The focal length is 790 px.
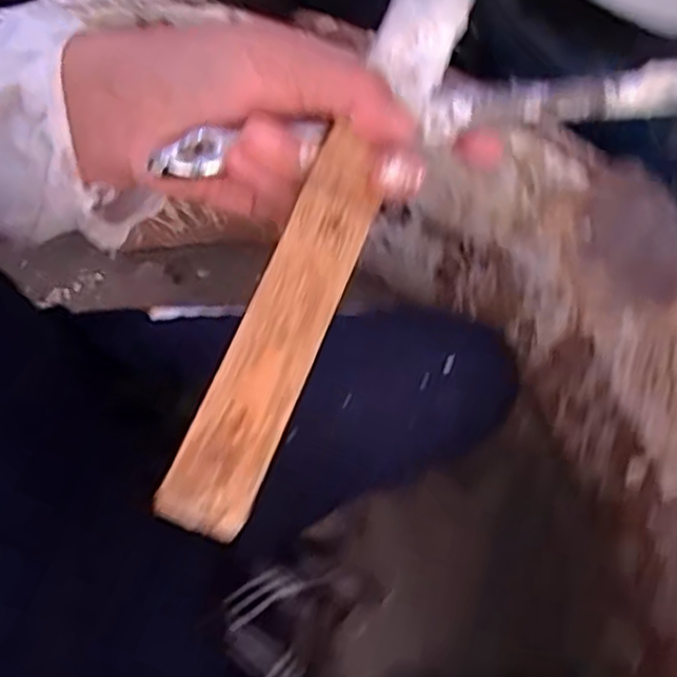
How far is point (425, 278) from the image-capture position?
1.077m

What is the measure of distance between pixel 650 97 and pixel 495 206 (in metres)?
0.384

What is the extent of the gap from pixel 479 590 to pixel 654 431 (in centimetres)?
46.3

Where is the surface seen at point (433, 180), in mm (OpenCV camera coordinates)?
(89, -150, 739)

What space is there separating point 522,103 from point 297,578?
0.402m

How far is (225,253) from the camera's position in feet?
4.268

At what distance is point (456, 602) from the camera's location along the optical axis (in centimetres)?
111.6

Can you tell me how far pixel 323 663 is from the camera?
682 mm

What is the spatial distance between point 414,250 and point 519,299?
0.172m

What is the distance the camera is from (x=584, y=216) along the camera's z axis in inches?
24.26

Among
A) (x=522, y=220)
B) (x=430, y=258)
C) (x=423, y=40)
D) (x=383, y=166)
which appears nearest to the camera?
(x=383, y=166)

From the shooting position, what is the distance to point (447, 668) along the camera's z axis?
1.107m

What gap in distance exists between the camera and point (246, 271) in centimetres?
130.3

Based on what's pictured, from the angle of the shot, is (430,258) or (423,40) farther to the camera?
(430,258)

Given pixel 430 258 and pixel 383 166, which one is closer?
pixel 383 166

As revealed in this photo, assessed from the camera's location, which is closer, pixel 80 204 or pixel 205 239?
pixel 80 204

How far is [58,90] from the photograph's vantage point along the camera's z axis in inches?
11.78

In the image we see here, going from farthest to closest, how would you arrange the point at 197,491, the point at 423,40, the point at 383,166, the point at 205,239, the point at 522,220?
the point at 205,239 > the point at 522,220 > the point at 423,40 > the point at 383,166 > the point at 197,491

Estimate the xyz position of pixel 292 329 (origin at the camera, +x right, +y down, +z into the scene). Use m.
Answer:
(-0.015, -0.003, 0.256)

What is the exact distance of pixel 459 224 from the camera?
800 mm

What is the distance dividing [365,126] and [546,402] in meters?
0.838

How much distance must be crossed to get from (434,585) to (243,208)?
92.6 cm

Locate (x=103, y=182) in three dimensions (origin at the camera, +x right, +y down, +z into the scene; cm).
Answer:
(-9.5, -6.3, 31.2)
